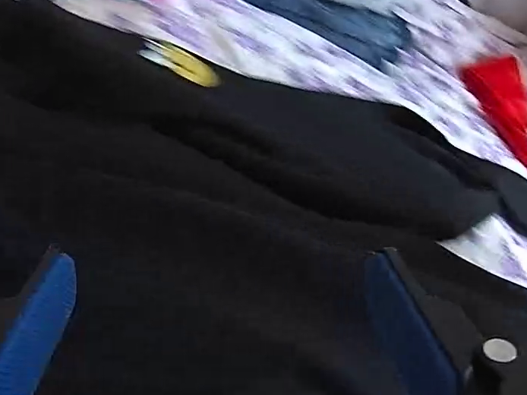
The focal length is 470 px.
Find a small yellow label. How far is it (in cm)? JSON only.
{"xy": [195, 64], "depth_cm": 34.0}
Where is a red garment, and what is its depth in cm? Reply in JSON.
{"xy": [495, 81], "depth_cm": 76.8}
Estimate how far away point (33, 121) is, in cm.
22.5
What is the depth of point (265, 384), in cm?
17.8
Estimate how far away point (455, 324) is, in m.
0.077
